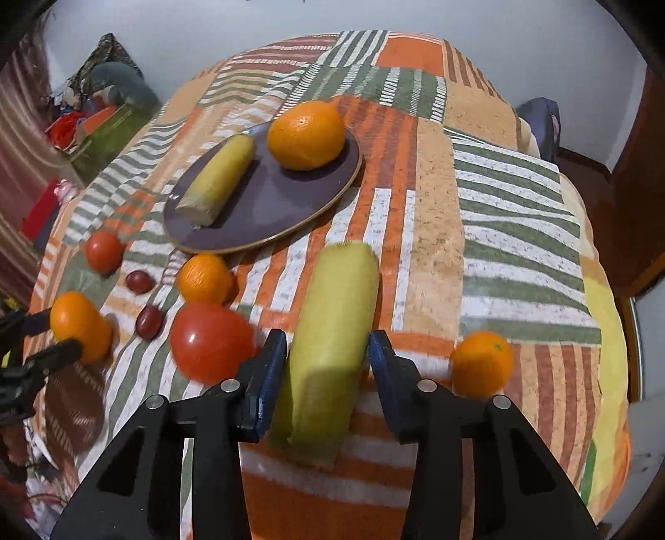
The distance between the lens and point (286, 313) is 14.5 centimetres.
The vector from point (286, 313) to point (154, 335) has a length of 9.9 centimetres.
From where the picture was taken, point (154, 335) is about 14.7 centimetres away.
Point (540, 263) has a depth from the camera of 13.3 centimetres.
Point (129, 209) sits 24.9 centimetres from the camera.
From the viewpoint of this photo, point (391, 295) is 14.4 centimetres away.
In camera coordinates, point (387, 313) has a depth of 14.1 centimetres.
